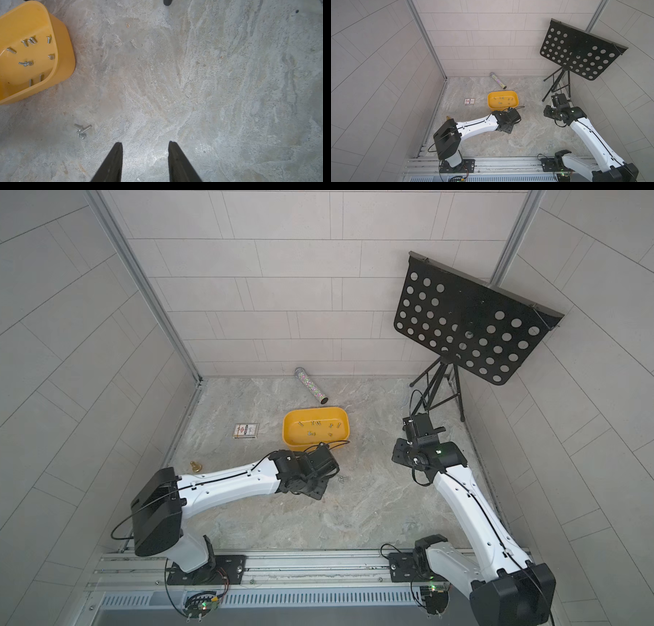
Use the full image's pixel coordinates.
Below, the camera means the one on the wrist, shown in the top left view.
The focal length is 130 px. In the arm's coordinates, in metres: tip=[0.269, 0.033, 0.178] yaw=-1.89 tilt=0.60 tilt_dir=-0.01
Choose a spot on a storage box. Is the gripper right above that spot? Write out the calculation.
Storage box: pixel (63, 49)
Where the gripper would land: (163, 111)
Error right in the image ~ -0.200 m
Error up in the image ~ 0.116 m
Image right, in the arm's axes = (cos(yaw), sin(yaw)) = (cos(-1.89), sin(-1.89)) = (-0.314, -0.949)
Image up, in the arm's axes = (-sin(yaw), cos(yaw)) = (0.949, -0.314)
Move = error right * image right + error up * image up = -0.200 * (-0.314, -0.949) + 0.116 * (0.949, -0.314) = (0.173, 0.153) m
Goal = tip + move = (0.269, 0.033) + (0.173, 0.153) = (0.442, 0.186) m
Length of the move = sqrt(0.173**2 + 0.153**2) = 0.231 m
Lined up (within 0.02 m)? 0.231 >= 0.02, so no
